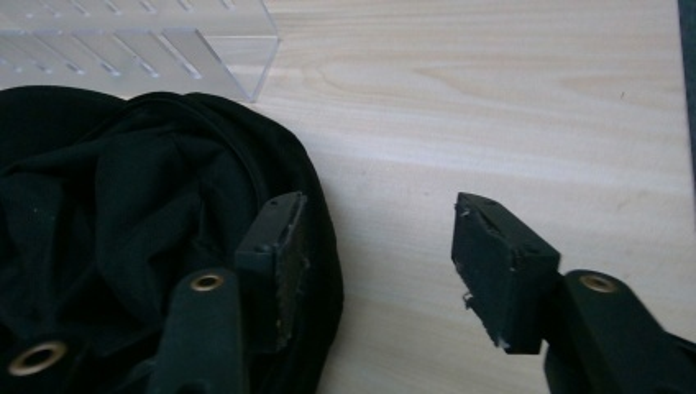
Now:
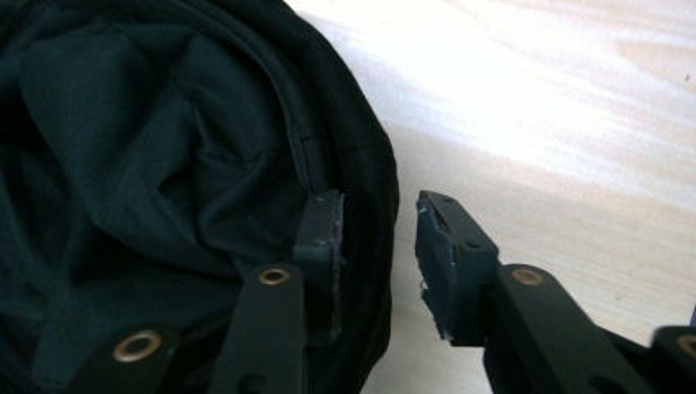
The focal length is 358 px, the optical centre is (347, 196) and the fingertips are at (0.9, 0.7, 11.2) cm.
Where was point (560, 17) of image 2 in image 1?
[511, 71]
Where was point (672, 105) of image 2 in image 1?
[617, 115]
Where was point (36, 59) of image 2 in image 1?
[114, 145]
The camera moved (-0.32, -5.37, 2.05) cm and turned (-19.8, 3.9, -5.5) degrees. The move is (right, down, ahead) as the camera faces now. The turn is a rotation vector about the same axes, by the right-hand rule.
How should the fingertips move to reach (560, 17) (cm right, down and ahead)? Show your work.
In image 1: (511, 71)
Lens distortion: small
Corrected for the turn = (511, 71) rotated by (19.8, -3.9, 5.5) degrees = (531, -67)
Parallax in y = -67 − 17 = -84 px
Pixels from centre = -67 − 196 = -263 px
Depth = (focal length × move down − pixels from centre × move ahead) ÷ parallax = (358 × (-5.37) − (-263) × 2.05) ÷ (-84) = (-1922.46 − (-539.15)) ÷ (-84) = -1383.31 ÷ (-84) = 16.5 cm
Right of the camera ≈ 10.0 cm
Down from the camera ≈ -8.4 cm
From the fingertips = (right, down, depth) − fingertips = (10.0, -8.4, 16.5) − (0.9, 0.7, 11.2) = (9.1, -9.1, 5.3) cm
Would the fingertips close on that exact spot? no
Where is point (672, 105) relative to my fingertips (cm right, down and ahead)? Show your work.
In image 1: (617, 115)
Lens distortion: small
Corrected for the turn = (617, 115) rotated by (19.8, -3.9, 5.5) degrees = (627, 6)
Parallax in y = 6 − 105 = -99 px
Pixels from centre = 6 − 196 = -190 px
Depth = (focal length × move down − pixels from centre × move ahead) ÷ parallax = (358 × (-5.37) − (-190) × 2.05) ÷ (-99) = (-1922.46 − (-389.5)) ÷ (-99) = -1532.96 ÷ (-99) = 15.5 cm
Right of the camera = (x − centre x) × depth ÷ focal length = (672 − 347) × 15.5 ÷ 358 = 14.1 cm
Down from the camera = (y − centre y) × depth ÷ focal length = (105 − 196) × 15.5 ÷ 358 = -3.9 cm
From the fingertips = (right, down, depth) − fingertips = (14.1, -3.9, 15.5) − (0.9, 0.7, 11.2) = (13.2, -4.6, 4.3) cm
Would the fingertips close on that exact spot? no
